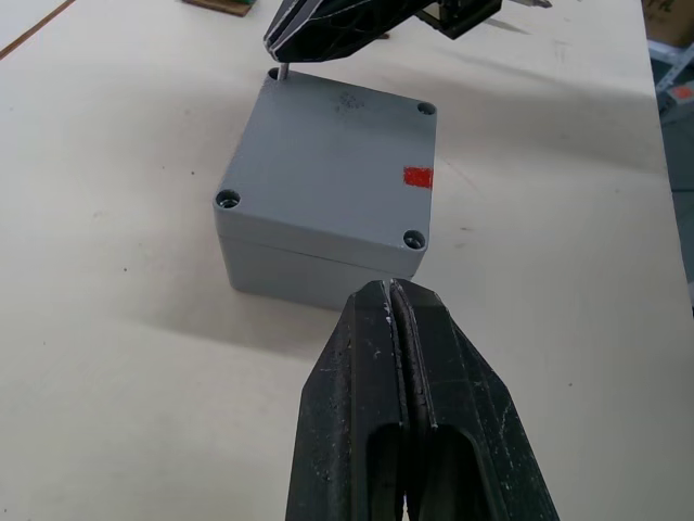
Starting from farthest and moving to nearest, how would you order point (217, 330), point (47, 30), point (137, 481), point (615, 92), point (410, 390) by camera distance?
point (615, 92)
point (47, 30)
point (217, 330)
point (137, 481)
point (410, 390)

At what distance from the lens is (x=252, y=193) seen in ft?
0.45

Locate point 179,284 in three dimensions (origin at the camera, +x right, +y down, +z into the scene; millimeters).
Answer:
(-69, 11, 173)

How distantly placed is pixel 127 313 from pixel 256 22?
211 mm

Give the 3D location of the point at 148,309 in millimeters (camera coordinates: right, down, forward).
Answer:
(-79, 20, 166)

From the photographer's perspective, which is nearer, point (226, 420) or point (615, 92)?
point (226, 420)

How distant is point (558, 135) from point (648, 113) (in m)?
0.09

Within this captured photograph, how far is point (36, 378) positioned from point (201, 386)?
0.187 ft

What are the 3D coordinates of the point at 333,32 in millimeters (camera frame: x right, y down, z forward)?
(-6, -86, 161)

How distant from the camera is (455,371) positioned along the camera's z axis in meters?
0.07

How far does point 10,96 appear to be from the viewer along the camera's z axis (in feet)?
0.70

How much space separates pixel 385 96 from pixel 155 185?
0.11 m

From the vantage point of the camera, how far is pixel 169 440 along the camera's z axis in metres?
0.14

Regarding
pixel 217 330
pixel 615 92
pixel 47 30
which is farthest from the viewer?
pixel 615 92

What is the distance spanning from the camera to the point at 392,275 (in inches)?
5.89

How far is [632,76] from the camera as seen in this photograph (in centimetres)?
31.8

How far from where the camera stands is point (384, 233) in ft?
0.45

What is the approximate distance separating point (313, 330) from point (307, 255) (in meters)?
0.04

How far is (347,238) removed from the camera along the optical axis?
0.14 meters

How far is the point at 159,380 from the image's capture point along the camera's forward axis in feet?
0.50

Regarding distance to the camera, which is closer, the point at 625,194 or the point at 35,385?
the point at 35,385

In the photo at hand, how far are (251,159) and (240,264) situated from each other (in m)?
0.04

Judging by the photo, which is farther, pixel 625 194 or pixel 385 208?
pixel 625 194
